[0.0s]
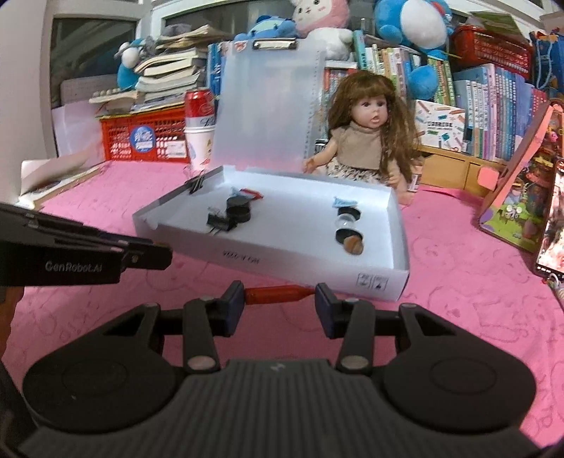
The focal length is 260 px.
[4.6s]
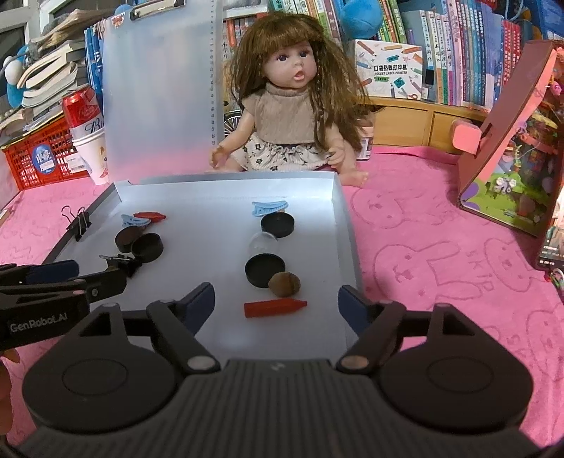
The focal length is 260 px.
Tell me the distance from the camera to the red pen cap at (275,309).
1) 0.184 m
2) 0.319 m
1
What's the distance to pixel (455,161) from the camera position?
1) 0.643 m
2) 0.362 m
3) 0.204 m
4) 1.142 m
2
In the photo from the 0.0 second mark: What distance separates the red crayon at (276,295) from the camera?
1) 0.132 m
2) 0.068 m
1
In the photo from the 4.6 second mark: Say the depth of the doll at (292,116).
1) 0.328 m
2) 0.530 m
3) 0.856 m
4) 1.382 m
1
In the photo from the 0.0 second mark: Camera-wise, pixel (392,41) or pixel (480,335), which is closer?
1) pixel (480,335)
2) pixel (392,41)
1
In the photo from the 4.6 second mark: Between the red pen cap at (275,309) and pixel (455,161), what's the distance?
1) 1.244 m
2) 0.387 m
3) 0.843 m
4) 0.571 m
2
